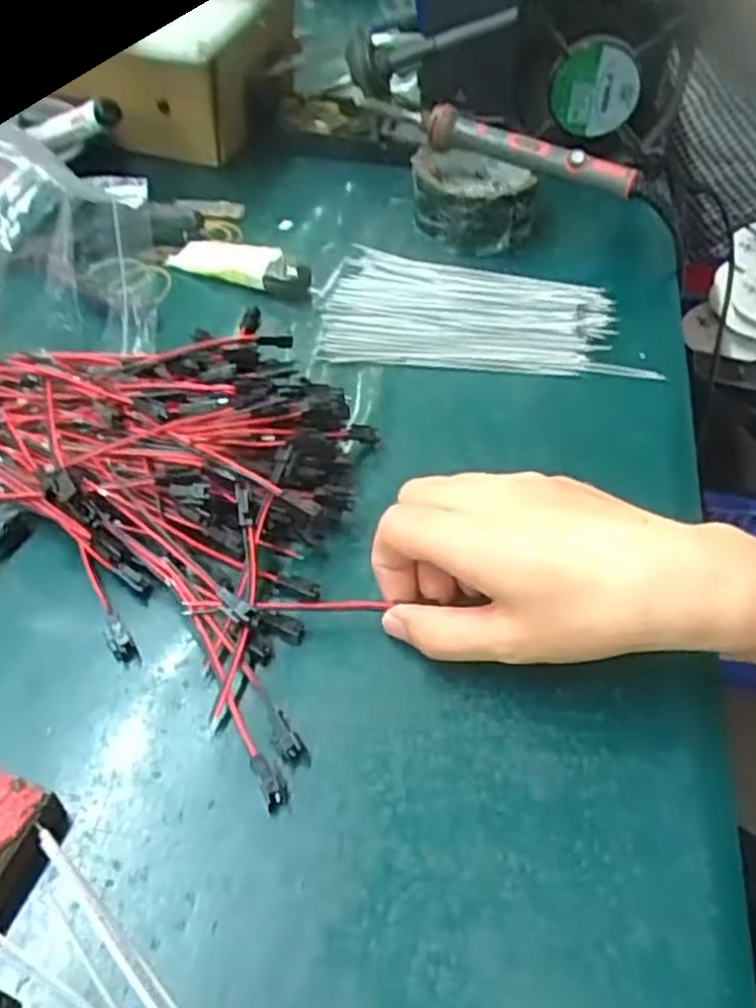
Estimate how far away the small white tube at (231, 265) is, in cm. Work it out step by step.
Opposite edges: (168, 257), (297, 273)
True span: about 8.1 cm
Apparent span = sqrt((297 - 168)^2 + (273 - 257)^2) = 130 px
Focal length: about 790 px
Distance from the camera = focal length * true span / apparent span = 790 * 8.1 / 130 = 49.2 cm
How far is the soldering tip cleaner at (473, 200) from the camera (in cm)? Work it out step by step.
Opposite edges: (414, 200), (536, 200)
True span: about 8.1 cm
Apparent span = 536 - 414 = 122 px
Distance from the camera = focal length * true span / apparent span = 790 * 8.1 / 122 = 52.5 cm
